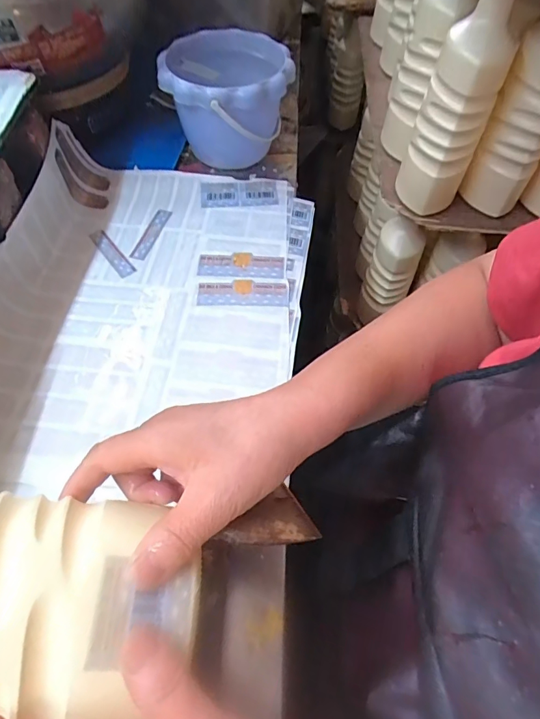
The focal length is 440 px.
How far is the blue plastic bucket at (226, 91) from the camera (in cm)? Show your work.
Edges: (225, 28), (225, 170)
Real size ≈ 17.6 cm
Apparent size = 170 − 28 = 142 px
Depth = focal length × real size ÷ apparent size = 440 × 17.6 ÷ 142 = 54.5 cm
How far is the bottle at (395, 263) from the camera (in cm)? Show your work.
Edges: (405, 217), (365, 324)
Real size ≈ 18.0 cm
Apparent size = √((405 − 365)² + (324 − 217)²) = 114 px
Depth = focal length × real size ÷ apparent size = 440 × 18.0 ÷ 114 = 69.5 cm
